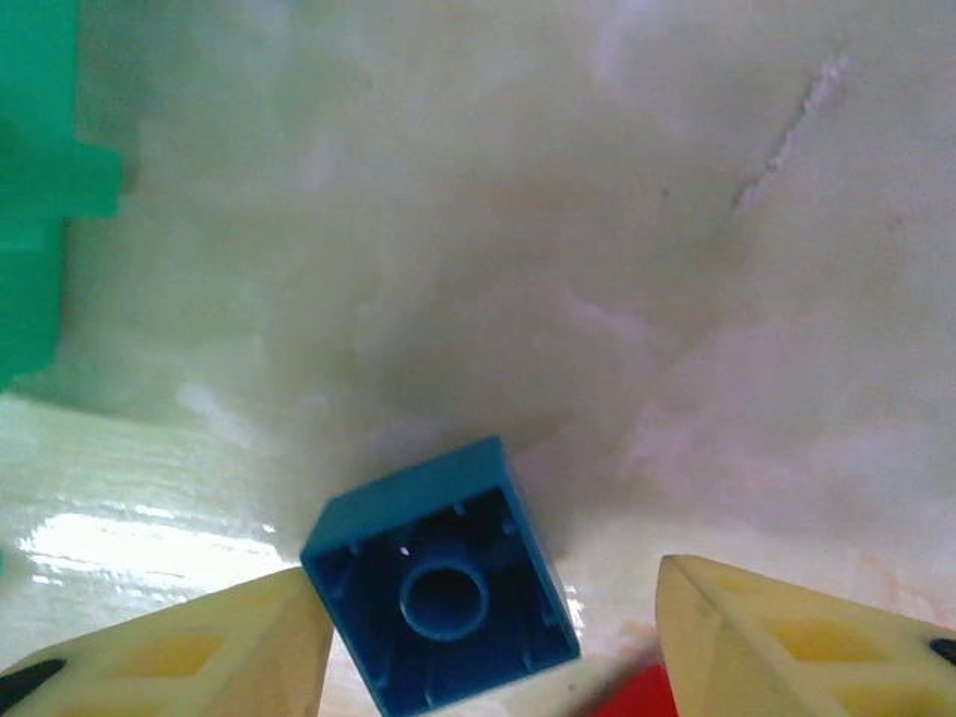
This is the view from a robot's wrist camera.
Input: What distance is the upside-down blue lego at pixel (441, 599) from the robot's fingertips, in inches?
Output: 0.3 inches
